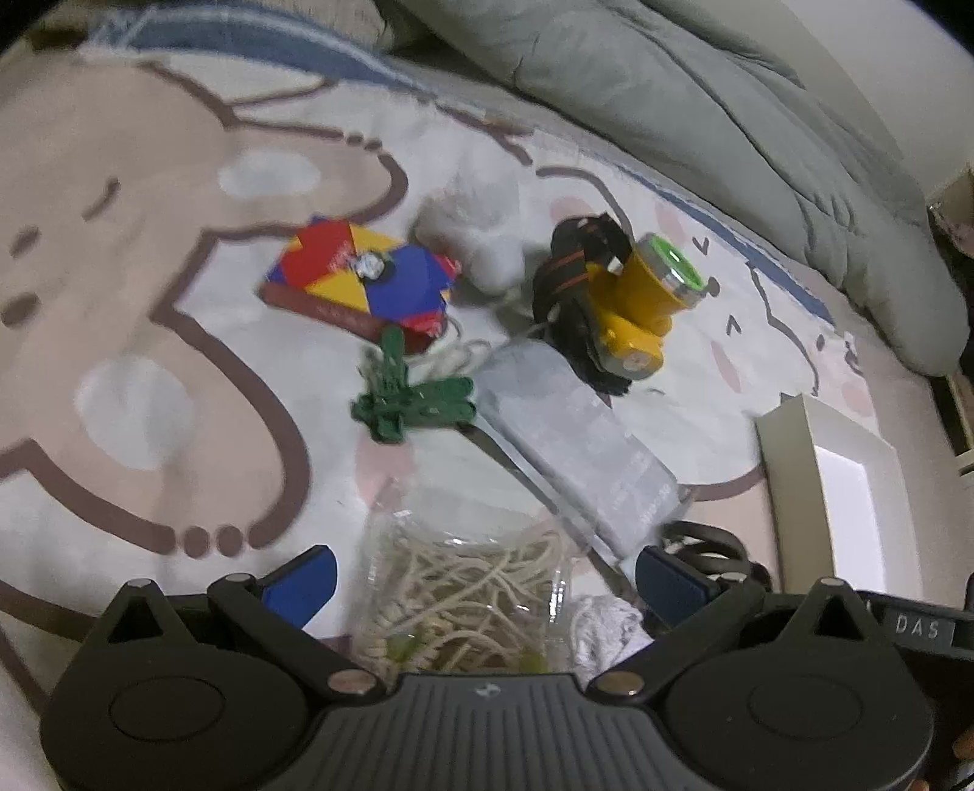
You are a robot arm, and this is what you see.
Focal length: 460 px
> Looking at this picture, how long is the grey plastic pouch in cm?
12.6 centimetres
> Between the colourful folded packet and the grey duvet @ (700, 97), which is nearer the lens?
The colourful folded packet
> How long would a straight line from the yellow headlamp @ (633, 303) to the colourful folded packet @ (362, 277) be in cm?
14.9 centimetres
